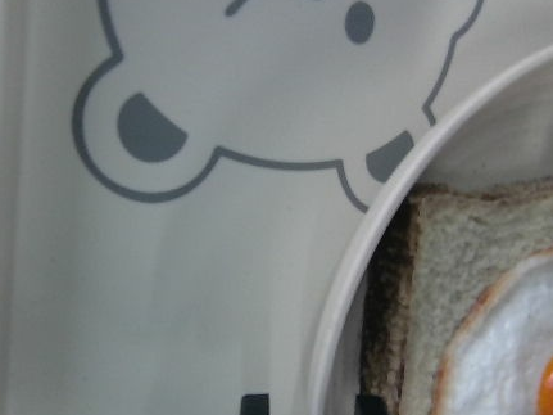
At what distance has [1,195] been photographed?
131mm

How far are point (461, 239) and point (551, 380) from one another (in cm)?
4.9

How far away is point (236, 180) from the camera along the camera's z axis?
157 millimetres

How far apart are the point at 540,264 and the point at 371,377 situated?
2.29 inches

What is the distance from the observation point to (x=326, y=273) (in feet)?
0.574

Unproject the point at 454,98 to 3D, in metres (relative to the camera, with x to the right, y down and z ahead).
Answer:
(0.054, -0.033, 0.183)

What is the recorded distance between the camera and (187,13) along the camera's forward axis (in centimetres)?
14.3

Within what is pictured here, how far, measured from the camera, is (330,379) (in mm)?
163

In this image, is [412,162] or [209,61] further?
[412,162]

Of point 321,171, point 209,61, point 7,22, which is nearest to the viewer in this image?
point 7,22

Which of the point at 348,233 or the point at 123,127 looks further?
the point at 348,233

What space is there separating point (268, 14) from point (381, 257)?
0.070 meters

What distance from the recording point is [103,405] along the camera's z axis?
0.499ft

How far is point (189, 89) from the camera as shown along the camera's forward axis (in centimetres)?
14.7

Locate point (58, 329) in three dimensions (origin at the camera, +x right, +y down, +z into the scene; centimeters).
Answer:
(-5.3, 3.0, 14.3)

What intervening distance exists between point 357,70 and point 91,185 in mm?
78

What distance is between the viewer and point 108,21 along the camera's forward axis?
0.445ft

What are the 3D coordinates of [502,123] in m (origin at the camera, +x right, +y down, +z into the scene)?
(0.070, -0.026, 0.186)

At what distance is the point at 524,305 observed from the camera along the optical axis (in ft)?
0.551

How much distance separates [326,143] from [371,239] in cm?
3.0

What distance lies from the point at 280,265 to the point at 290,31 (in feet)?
0.207

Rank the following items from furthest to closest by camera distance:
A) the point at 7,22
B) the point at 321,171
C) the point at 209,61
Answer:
the point at 321,171 > the point at 209,61 > the point at 7,22
